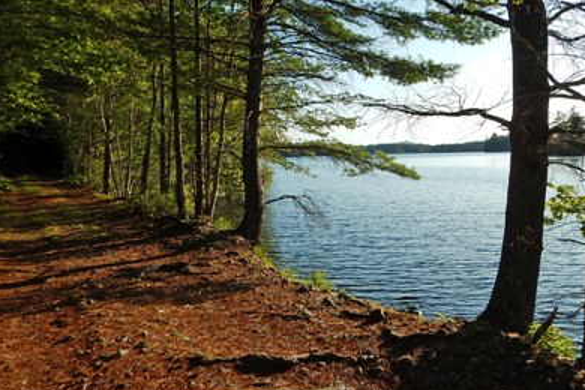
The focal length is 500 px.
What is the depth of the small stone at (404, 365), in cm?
501.6
